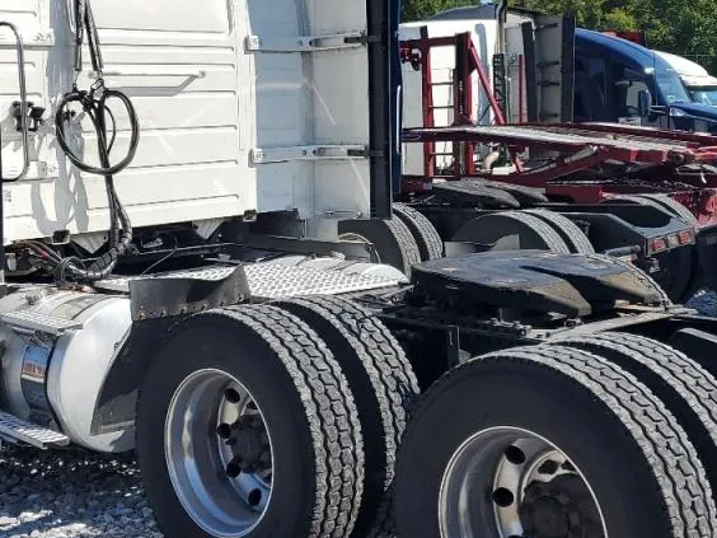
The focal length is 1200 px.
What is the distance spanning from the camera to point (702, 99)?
23.7 meters

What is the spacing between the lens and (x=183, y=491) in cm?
467

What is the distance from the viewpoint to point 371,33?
6338 mm

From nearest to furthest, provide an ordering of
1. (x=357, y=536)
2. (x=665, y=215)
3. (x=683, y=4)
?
1. (x=357, y=536)
2. (x=665, y=215)
3. (x=683, y=4)

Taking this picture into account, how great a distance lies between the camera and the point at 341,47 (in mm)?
6457

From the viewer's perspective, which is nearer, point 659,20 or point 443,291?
point 443,291

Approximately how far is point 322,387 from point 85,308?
1493 millimetres

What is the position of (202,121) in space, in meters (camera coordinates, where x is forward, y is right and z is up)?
(6.25, -0.81, 0.77)

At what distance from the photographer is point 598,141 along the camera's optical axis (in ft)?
37.1

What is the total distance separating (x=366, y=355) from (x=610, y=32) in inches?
920

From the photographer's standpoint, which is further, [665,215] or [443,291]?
[665,215]

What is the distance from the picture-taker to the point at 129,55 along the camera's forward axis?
5.91m

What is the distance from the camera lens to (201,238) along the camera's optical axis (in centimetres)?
673

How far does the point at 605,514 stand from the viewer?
335 centimetres

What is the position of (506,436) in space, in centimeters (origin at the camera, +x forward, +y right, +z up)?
(367, 45, -51)

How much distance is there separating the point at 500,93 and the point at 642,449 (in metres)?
14.0

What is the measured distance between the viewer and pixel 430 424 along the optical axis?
151 inches

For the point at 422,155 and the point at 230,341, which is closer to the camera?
the point at 230,341

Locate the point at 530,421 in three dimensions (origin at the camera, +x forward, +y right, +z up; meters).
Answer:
(3.52, 0.50, -0.44)

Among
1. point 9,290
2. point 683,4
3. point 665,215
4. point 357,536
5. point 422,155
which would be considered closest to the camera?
point 357,536

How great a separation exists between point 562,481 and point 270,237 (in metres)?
3.43

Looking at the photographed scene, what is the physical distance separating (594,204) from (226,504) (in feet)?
20.8

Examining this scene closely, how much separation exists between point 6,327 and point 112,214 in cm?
76
